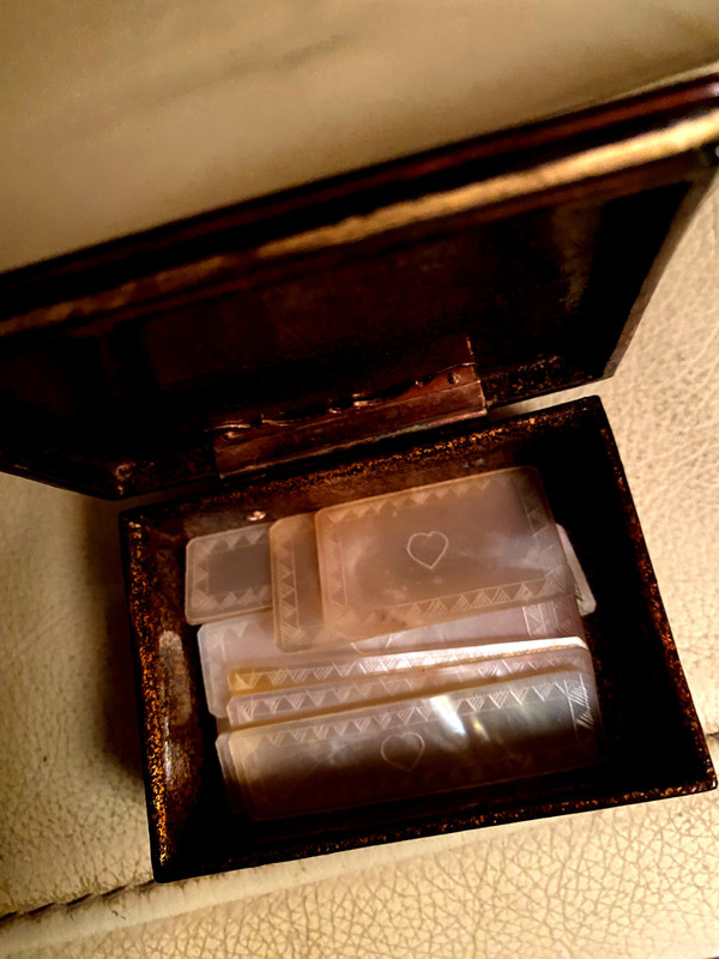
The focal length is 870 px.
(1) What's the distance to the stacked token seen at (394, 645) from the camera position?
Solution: Approx. 0.134m
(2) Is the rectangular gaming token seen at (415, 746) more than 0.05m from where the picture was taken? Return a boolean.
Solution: True
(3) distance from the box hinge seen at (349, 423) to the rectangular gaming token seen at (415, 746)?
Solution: Approx. 0.049m
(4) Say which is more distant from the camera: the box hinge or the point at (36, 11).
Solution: The box hinge
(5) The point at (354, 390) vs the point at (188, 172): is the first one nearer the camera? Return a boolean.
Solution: False
